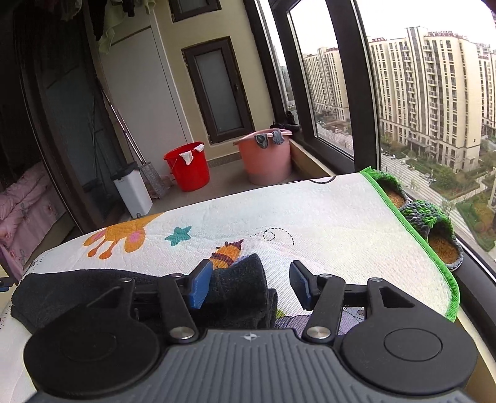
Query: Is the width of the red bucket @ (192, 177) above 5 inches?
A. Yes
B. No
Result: A
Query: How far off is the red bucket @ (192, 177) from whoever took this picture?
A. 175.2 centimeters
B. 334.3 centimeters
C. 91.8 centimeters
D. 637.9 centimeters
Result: A
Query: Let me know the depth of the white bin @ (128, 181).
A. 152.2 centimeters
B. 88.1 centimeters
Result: A
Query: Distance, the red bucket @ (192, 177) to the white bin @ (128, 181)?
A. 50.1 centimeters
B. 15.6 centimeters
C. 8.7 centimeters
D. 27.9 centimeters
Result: A
